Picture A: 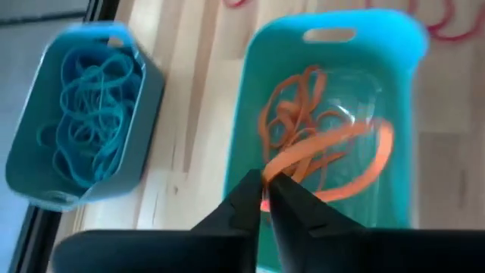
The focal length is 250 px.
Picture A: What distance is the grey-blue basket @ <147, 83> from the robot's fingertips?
Approximately 15.8 cm
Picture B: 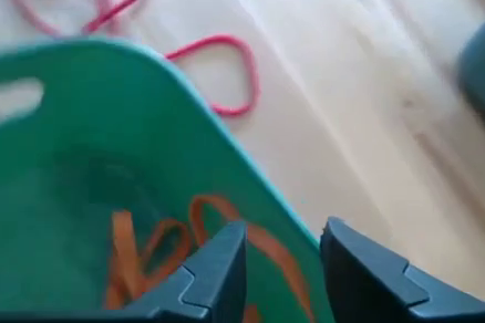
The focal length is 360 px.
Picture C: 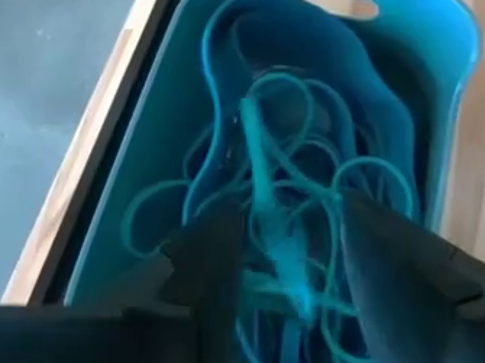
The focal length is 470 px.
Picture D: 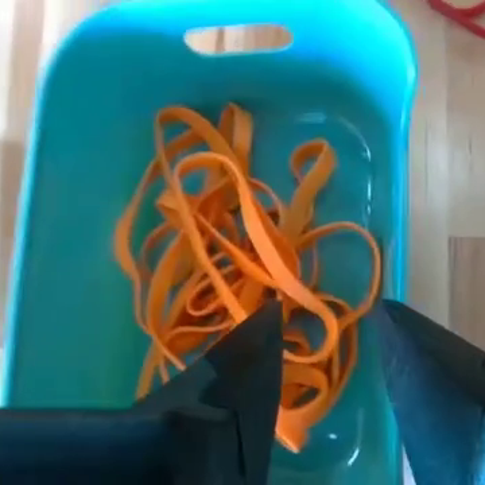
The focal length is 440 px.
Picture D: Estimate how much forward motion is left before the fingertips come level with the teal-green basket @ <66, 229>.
Approximately 2.7 cm
